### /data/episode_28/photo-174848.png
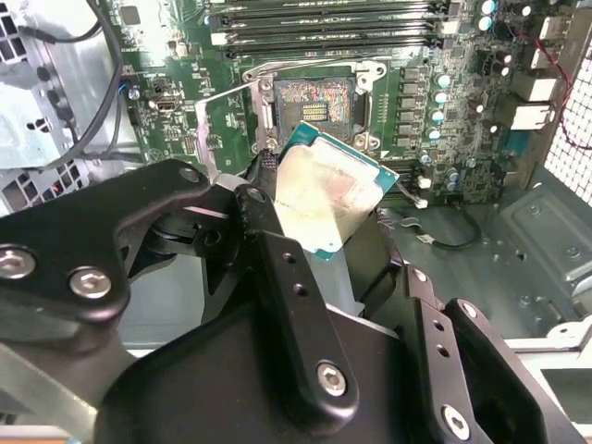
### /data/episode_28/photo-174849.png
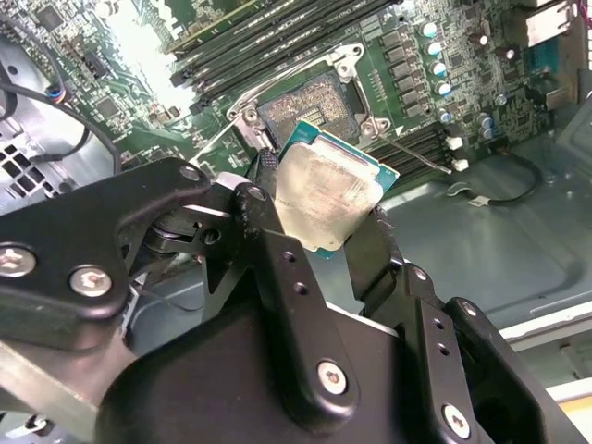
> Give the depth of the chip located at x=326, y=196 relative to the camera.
5.7 in
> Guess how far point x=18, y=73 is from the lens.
9.8 in
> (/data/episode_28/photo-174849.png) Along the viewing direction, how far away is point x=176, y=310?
12.9 in
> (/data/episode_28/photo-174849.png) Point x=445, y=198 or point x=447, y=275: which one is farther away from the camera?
point x=445, y=198
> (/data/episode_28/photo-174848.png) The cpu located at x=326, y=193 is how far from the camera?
5.6 in
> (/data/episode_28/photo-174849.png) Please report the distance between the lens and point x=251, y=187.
4.6 in
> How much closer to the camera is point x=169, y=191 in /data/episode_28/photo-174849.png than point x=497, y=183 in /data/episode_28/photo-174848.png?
8.3 in
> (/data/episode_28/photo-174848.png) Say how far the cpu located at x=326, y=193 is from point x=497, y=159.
8.6 in
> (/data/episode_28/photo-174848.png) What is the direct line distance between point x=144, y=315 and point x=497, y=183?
11.5 in
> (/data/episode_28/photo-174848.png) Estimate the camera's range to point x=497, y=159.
11.6 in
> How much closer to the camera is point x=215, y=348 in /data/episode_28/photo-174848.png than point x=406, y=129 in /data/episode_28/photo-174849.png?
8.1 in
